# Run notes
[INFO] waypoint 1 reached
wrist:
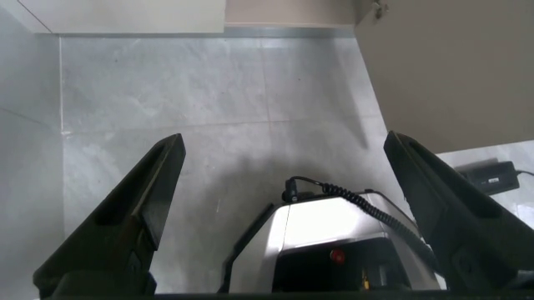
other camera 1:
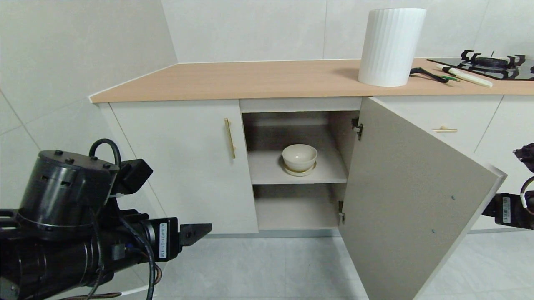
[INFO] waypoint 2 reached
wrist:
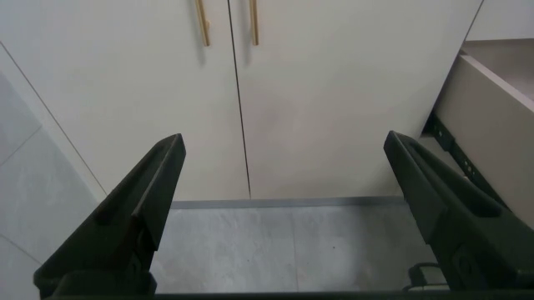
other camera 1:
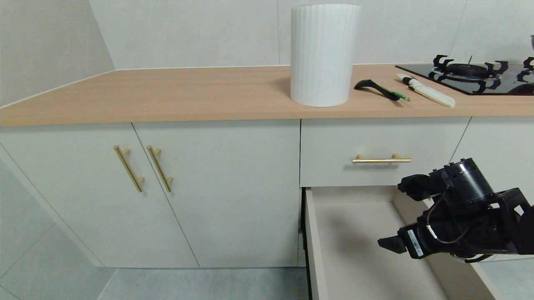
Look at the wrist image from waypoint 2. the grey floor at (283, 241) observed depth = 30 in
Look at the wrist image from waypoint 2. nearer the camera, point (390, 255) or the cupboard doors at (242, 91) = the cupboard doors at (242, 91)
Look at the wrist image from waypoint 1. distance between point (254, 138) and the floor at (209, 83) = 8 in
